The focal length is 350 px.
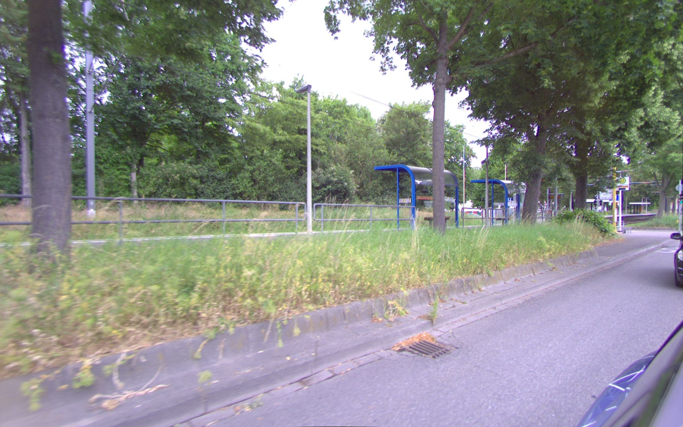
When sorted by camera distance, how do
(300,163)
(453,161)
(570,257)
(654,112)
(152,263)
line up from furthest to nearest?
(453,161), (300,163), (654,112), (570,257), (152,263)

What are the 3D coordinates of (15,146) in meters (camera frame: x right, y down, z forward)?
(-16.94, -3.20, 18.60)

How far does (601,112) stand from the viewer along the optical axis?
14.3 metres

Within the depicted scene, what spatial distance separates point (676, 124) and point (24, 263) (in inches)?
954

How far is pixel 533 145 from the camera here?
1432cm

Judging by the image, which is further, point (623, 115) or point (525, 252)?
point (623, 115)

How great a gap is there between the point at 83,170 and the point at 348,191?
16.5 meters

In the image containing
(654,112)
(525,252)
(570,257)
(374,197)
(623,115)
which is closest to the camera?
(525,252)

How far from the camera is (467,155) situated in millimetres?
42686

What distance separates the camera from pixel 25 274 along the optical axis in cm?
405

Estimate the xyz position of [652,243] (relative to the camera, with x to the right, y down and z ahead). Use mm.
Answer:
(14426, 1489, 16129)

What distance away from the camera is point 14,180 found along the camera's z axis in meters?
16.3

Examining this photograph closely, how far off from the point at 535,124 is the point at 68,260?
1605cm

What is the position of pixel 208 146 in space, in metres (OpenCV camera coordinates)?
(-7.93, -3.77, 21.85)

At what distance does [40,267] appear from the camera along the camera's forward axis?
4.14 m

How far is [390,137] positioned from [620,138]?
18115 mm

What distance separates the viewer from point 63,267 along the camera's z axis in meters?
3.96

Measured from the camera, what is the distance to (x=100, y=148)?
57.5 feet

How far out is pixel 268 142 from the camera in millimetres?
24079

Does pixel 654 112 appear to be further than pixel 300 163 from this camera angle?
No

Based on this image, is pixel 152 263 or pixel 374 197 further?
pixel 374 197

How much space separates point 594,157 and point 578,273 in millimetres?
10621

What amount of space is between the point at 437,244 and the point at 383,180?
25.2 metres
